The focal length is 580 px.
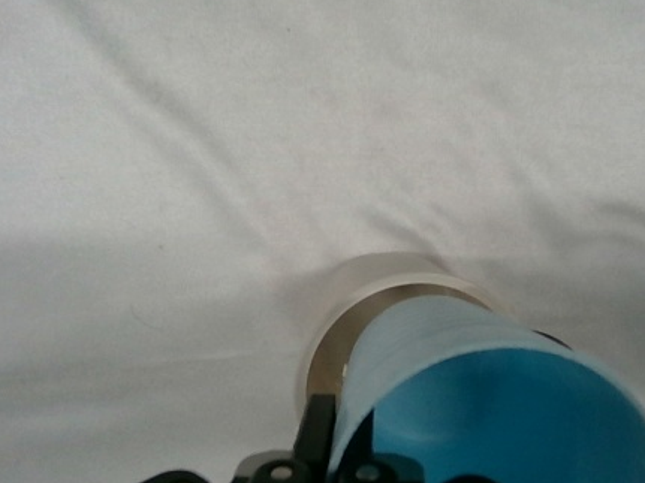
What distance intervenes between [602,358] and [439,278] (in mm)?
107

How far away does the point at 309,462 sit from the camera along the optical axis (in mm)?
128

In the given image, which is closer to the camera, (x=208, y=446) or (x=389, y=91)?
(x=389, y=91)

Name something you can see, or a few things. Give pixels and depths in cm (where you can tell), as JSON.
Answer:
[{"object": "cup", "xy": [506, 444], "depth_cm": 19.0}, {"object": "mug", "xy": [386, 296]}]

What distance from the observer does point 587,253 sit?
30.1 cm

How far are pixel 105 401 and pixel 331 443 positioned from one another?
0.662 ft

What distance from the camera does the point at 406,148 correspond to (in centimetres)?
29.4

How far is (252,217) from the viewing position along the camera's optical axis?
297 mm

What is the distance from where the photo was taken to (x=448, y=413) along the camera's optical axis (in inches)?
8.08

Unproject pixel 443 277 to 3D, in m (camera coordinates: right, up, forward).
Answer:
(0.062, -0.018, 0.291)

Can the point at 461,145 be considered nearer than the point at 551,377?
No

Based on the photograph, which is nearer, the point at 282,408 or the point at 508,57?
the point at 508,57

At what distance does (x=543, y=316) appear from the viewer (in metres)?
0.305

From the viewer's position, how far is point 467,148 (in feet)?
0.965

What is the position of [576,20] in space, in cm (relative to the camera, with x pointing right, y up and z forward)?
(13.2, 11.5, 28.6)

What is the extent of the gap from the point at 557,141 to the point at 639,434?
0.186m

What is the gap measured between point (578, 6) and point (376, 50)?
10.8 centimetres

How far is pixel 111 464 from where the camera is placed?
311mm
